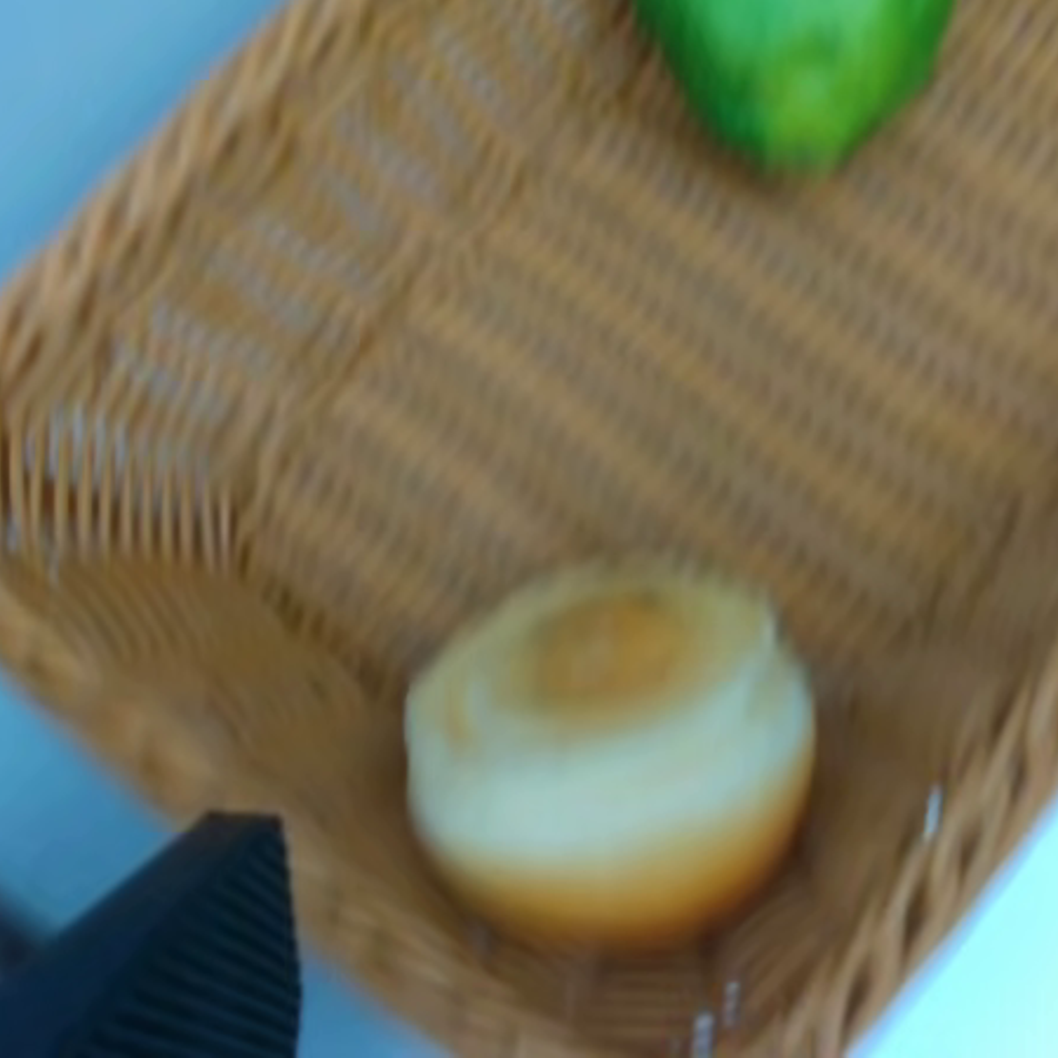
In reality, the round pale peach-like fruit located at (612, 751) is 0.069 meters wide.
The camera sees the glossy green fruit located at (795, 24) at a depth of 0.251 meters.
